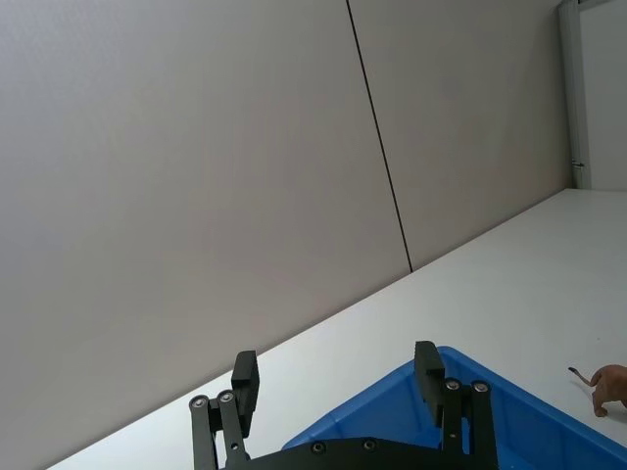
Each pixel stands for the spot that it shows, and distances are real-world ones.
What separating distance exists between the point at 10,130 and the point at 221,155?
0.212m

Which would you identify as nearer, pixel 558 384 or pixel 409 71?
pixel 558 384

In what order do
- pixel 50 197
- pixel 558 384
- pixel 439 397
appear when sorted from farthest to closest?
1. pixel 50 197
2. pixel 558 384
3. pixel 439 397

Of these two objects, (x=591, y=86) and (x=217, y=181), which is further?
(x=591, y=86)

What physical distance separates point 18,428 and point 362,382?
37.7 centimetres

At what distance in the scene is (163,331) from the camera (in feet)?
1.545

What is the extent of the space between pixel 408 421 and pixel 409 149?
409 millimetres

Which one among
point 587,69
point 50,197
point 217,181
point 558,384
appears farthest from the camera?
point 587,69

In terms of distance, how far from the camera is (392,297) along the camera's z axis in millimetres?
595

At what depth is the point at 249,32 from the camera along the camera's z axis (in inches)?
18.81

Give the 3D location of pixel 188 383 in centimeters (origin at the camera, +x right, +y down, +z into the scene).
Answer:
(-16.4, 20.0, 49.7)

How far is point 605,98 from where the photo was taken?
65.5 cm

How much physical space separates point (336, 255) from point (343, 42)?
301mm

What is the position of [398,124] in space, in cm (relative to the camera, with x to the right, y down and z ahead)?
(12.8, -16.1, 59.4)

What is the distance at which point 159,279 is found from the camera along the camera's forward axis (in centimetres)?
46.1

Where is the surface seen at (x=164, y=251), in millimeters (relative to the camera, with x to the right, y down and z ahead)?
(-180, 26, 459)

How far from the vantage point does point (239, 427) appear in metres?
0.143

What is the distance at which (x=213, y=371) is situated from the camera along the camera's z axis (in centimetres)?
51.0

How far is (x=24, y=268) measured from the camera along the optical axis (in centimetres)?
39.4

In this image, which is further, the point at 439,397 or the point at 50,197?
the point at 50,197

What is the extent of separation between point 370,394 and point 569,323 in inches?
10.56

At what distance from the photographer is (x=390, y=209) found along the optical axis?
61.2 centimetres

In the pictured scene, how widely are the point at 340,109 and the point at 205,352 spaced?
38.0 centimetres
